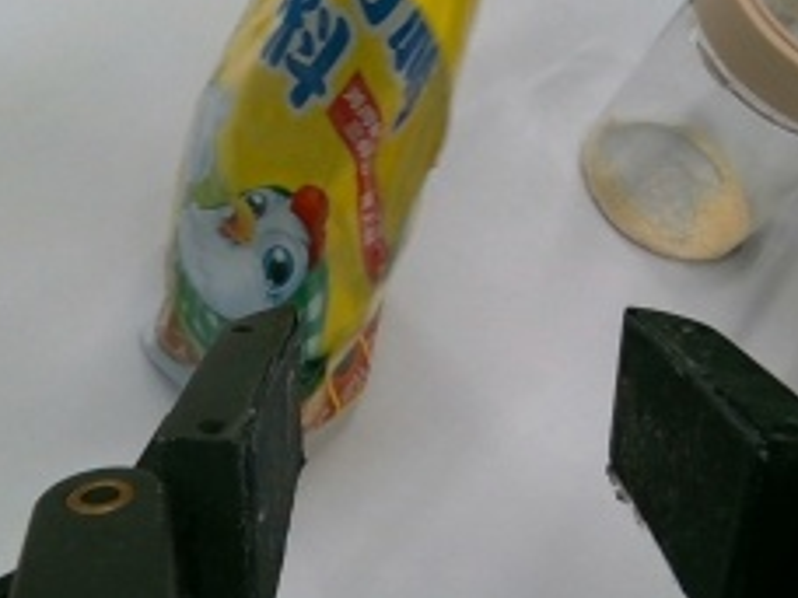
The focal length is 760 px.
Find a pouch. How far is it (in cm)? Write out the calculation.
Position in the image: (320, 183)
Edge pixels: (198, 117), (418, 189)
Size in the image = sqrt((418 - 198)^2 + (189 - 117)^2) = 231 px
Real size: about 5.2 cm
Distance = focal length * real size / size in the image = 760 * 5.2 / 231 = 17.1 cm
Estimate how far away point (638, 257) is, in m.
0.306
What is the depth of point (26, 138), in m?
0.254
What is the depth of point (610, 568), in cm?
24.6
